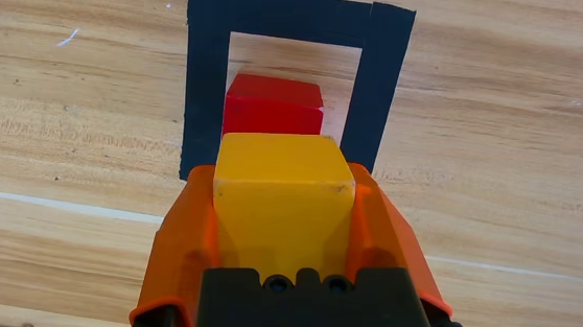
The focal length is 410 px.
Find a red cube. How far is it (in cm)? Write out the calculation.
Location: (274, 106)
Opposite edges: (225, 105), (322, 102)
Size in pixels = sqrt((322 - 225)^2 + (105 - 102)^2) = 97 px
Real size: about 4.0 cm
Depth = focal length * real size / size in pixels = 410 * 4.0 / 97 = 16.9 cm
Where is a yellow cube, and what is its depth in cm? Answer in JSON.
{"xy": [282, 194], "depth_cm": 11.5}
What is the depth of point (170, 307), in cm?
9.0
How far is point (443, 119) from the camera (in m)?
0.203
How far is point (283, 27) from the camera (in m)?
0.190
